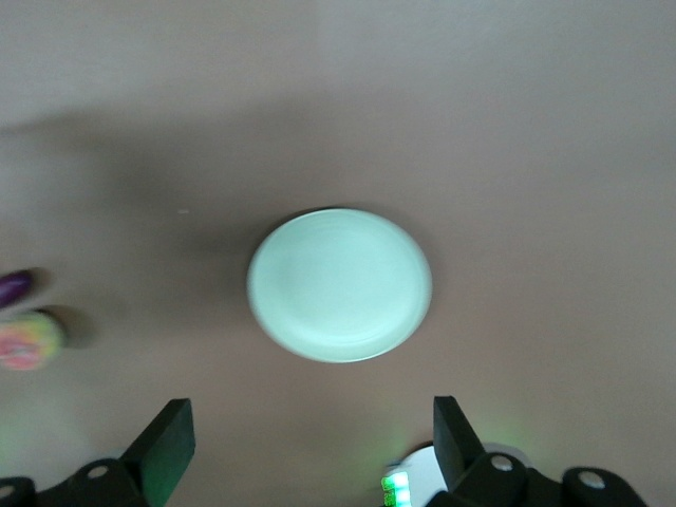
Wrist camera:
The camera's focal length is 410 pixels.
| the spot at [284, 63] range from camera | 0.430 meters |
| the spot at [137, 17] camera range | 0.418 meters |
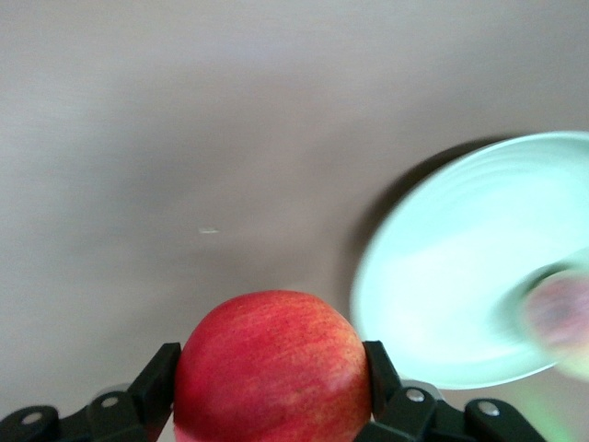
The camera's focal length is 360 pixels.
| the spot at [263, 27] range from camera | 0.199 meters |
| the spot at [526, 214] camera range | 0.257 meters |
